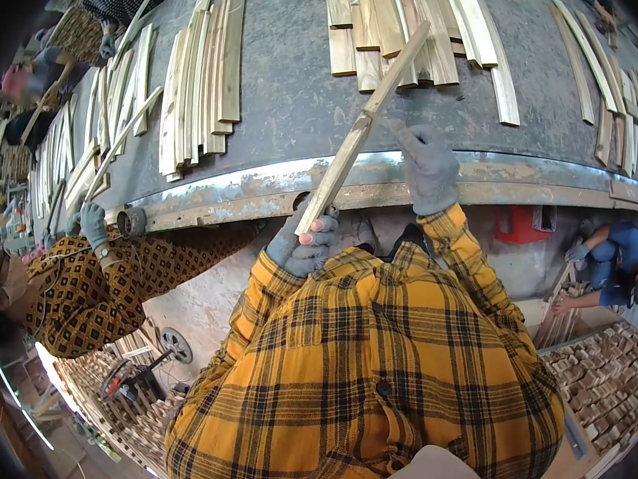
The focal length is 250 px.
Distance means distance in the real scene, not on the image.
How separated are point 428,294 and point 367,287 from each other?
58 mm

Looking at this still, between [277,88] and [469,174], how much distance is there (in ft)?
1.419

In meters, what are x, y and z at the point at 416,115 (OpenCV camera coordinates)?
(0.186, -0.244, 0.407)

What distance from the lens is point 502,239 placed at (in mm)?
1045

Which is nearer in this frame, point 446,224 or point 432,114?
point 446,224

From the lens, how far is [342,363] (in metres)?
0.176

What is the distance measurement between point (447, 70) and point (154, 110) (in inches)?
29.07

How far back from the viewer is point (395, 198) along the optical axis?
0.434 metres

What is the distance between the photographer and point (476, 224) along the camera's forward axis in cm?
118.6

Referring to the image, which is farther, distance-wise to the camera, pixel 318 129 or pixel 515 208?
pixel 515 208

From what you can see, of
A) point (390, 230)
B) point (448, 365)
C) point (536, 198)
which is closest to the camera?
point (448, 365)

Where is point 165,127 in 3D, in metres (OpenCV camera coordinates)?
(-0.381, -0.277, 0.471)

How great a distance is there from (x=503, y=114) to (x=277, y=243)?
1.627 feet

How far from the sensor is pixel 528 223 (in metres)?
0.837

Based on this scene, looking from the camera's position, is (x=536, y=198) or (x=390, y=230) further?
(x=390, y=230)

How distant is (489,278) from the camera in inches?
11.67

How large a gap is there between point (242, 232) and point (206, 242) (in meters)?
0.306

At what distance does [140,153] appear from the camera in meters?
0.552

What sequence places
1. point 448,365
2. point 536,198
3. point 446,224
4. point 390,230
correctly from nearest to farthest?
point 448,365 < point 446,224 < point 536,198 < point 390,230

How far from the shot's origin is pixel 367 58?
0.389 meters

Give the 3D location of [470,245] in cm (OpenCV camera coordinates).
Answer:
(21.4, 0.7, 30.2)

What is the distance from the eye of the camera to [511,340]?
20.1 centimetres

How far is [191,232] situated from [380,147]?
2.519 ft
